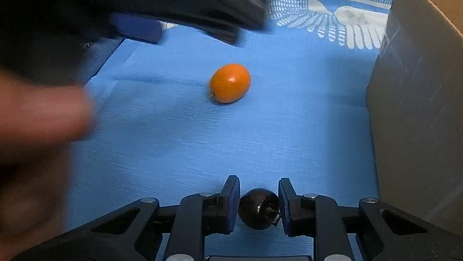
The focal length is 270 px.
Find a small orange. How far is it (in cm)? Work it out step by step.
Pixel: (229, 84)
Opposite edges: (212, 93), (248, 72)
Apparent span = √((248 − 212)² + (93 − 72)²) = 42 px
Actual span ≈ 4.1 cm
Distance from the camera = focal length × actual span ÷ apparent span = 270 × 4.1 ÷ 42 = 26.4 cm
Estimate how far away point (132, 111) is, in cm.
25.4
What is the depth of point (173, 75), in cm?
29.0
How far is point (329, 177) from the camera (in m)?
0.208
